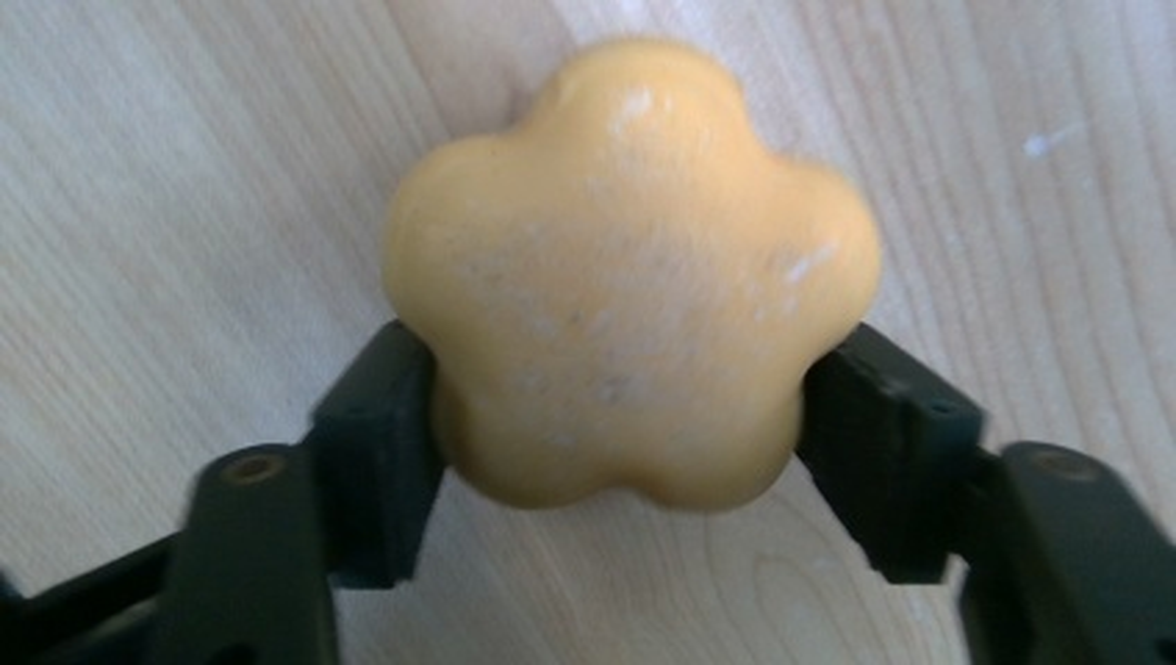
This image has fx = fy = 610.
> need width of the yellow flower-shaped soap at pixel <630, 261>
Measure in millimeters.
59 mm wide.
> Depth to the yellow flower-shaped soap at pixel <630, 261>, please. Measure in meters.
It's 0.071 m away.
